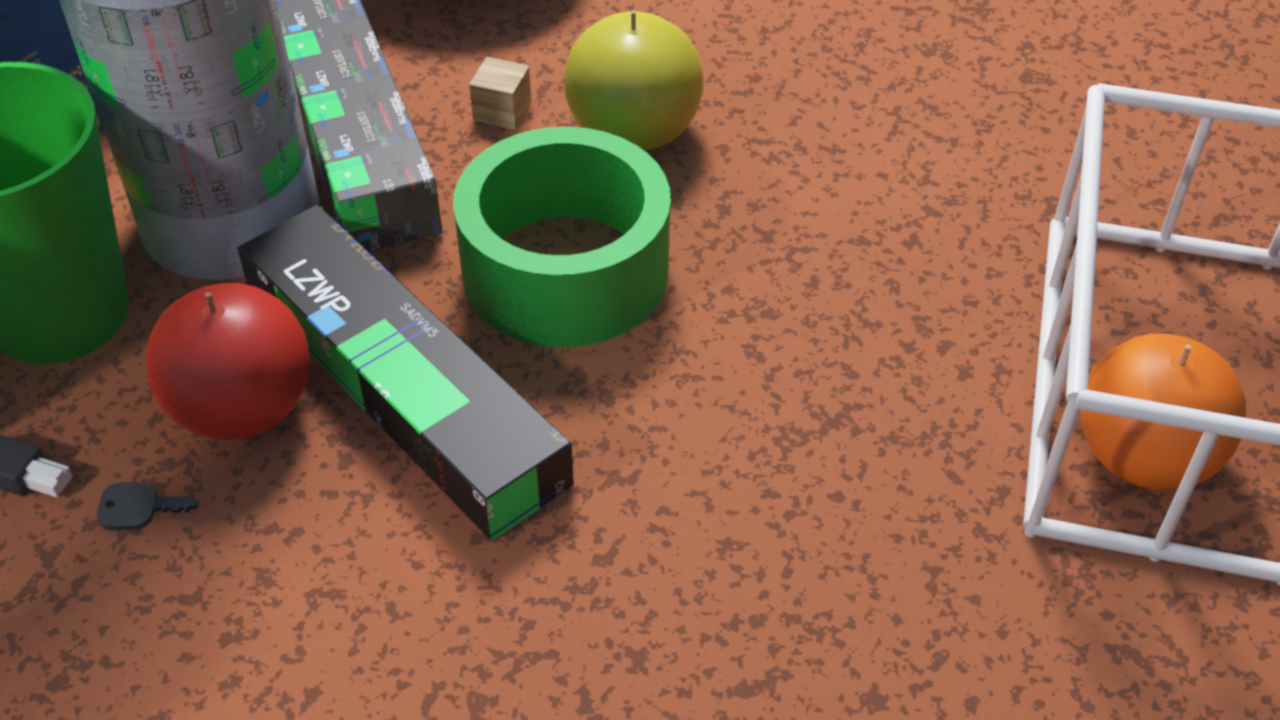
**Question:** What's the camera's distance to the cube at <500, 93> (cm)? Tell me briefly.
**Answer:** Approximately 78.0cm.

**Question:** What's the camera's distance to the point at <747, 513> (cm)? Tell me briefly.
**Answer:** Roughly 63.2cm.

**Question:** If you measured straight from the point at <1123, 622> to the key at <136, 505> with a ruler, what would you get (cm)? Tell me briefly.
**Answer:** I'd say 40.6cm.

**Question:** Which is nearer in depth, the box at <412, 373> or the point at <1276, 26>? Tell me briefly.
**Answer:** Should be the box at <412, 373>.

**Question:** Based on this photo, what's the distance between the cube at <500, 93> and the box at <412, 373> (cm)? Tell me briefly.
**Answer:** They're about 20.0cm apart.

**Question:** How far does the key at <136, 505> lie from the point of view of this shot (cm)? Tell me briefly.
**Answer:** Depth: 63.0cm.

